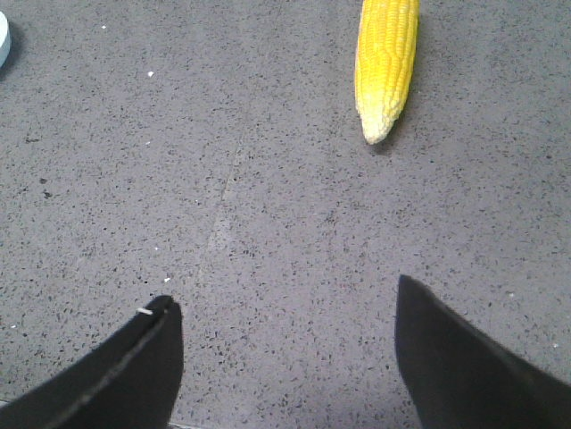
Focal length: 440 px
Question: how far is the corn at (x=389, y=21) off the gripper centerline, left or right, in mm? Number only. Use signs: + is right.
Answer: 84

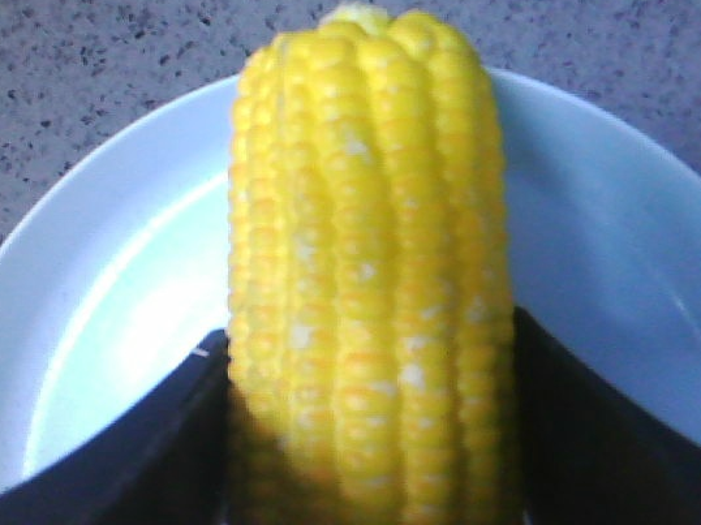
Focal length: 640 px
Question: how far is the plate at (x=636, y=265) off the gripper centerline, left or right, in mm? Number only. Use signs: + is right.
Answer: 55

